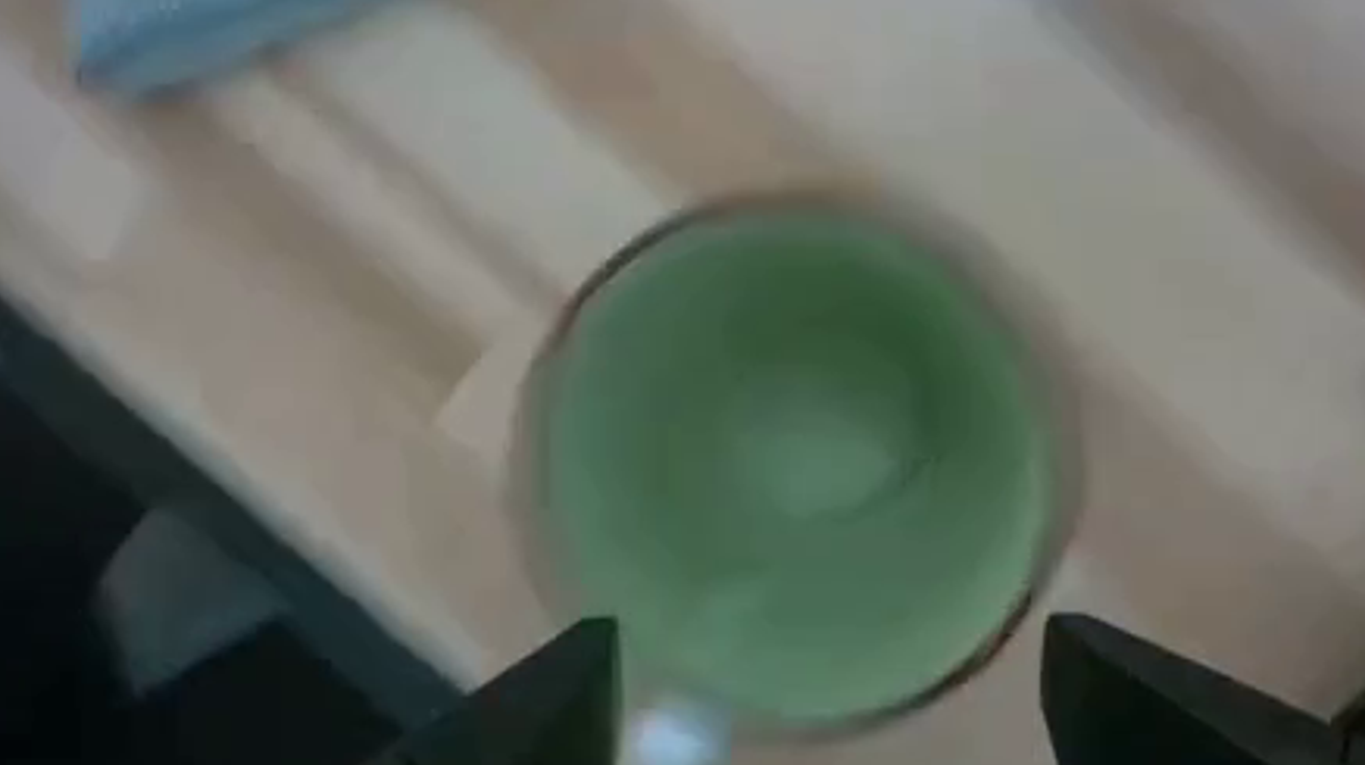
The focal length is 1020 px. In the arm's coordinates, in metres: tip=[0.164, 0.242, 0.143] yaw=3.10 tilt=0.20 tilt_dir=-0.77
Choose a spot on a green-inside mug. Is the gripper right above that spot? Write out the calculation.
Green-inside mug: at (798, 469)
Going straight down, the gripper lands at: (864, 417)
Error right in the image ≈ -0.016 m
Error up in the image ≈ -0.014 m
Image right, in the arm's axes = (cos(yaw), sin(yaw)) = (cos(3.10), sin(3.10)) = (-0.999, 0.042)
Image up, in the arm's axes = (-sin(yaw), cos(yaw)) = (-0.042, -0.999)
Move = error right * image right + error up * image up = -0.016 * (-0.999, 0.042) + (-0.014) * (-0.042, -0.999) = (0.017, 0.013) m
Target = tip + move = (0.164, 0.242) + (0.017, 0.013) = (0.181, 0.255) m
Distance to move = sqrt(0.017^2 + 0.013^2) = 0.021 m
Lined up (within 0.02 m)? 0.021 >= 0.02, so no
